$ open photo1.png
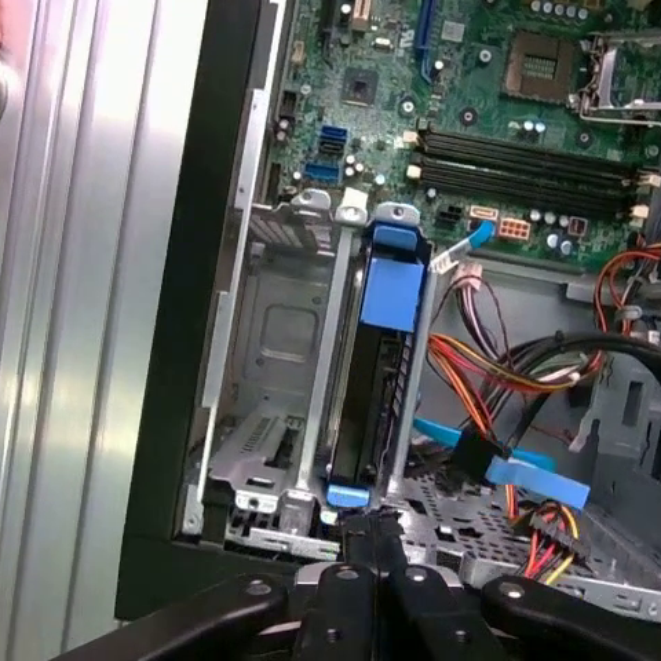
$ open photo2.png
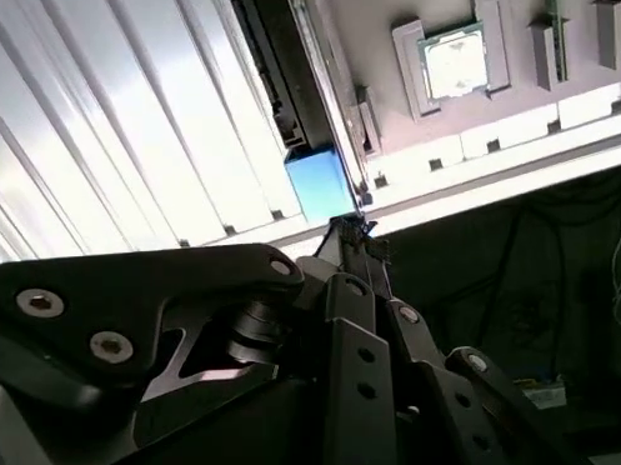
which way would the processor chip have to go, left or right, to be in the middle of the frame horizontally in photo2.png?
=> left
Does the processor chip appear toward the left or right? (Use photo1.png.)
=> right
